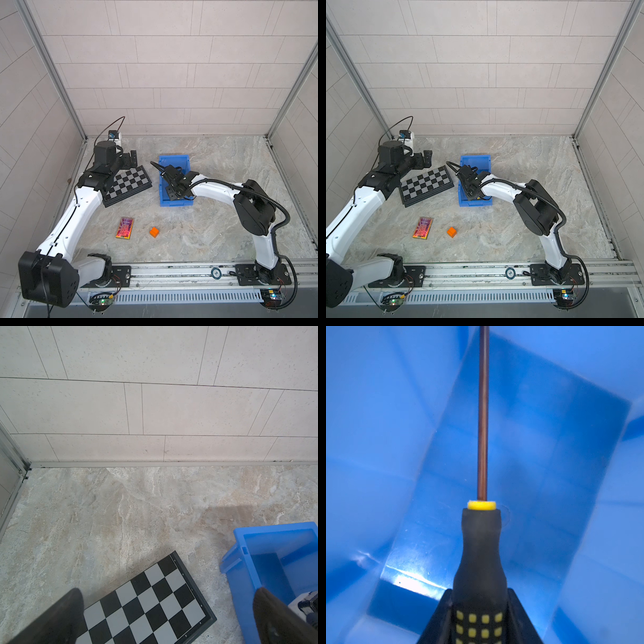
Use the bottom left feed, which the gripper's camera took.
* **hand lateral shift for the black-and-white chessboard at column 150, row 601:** Left 33 mm
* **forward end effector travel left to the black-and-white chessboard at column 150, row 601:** 116 mm
